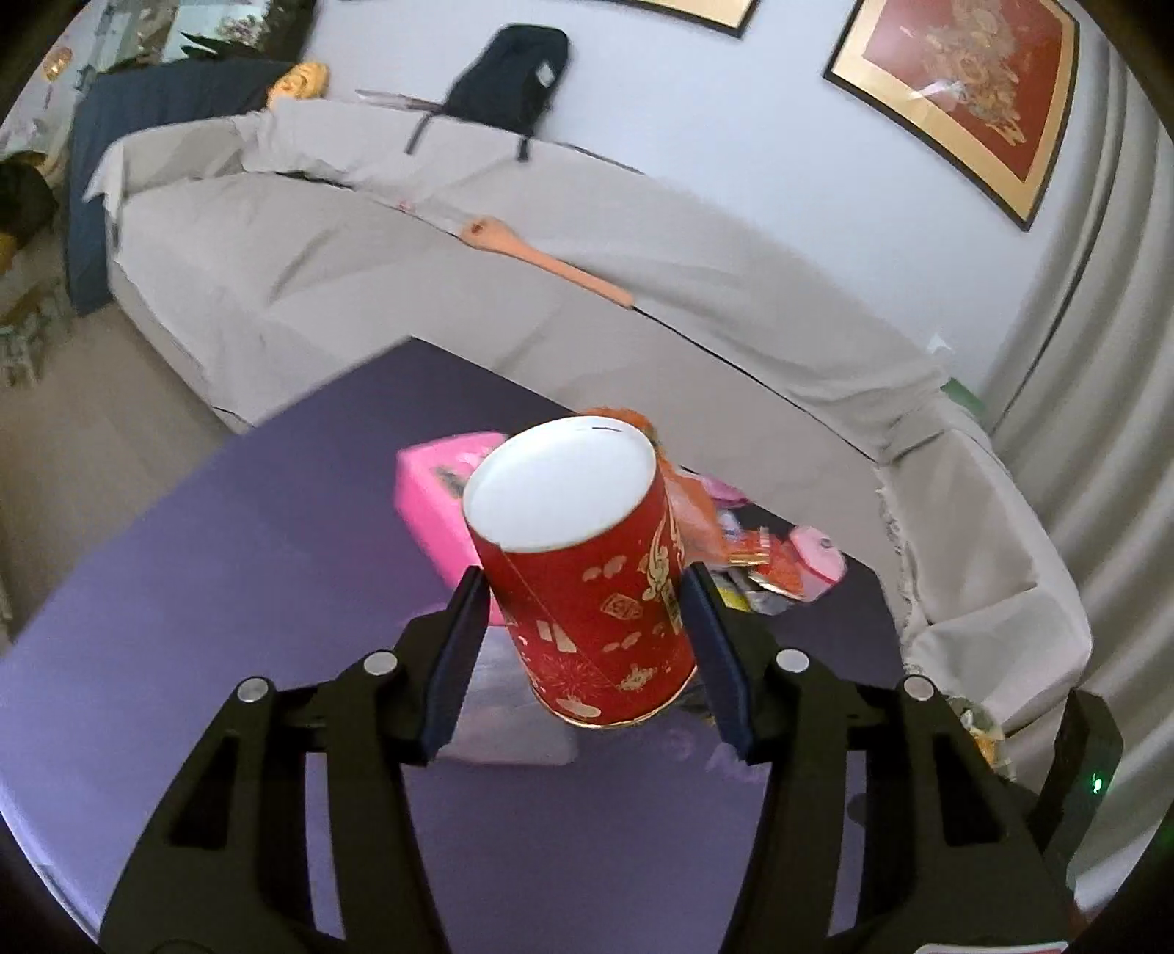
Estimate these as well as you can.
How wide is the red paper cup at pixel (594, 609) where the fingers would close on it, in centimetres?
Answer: I'd put it at 5.2 cm.
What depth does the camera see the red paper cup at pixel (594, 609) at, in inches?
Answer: Approximately 4.1 in.
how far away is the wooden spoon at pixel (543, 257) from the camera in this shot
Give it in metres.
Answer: 0.901 m from the camera.
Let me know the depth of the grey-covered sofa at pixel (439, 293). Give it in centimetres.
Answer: Somewhere near 64.2 cm.
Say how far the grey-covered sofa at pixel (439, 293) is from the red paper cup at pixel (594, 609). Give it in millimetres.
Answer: roughly 658 mm
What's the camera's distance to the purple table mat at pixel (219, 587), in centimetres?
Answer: Somewhere near 16.8 cm.
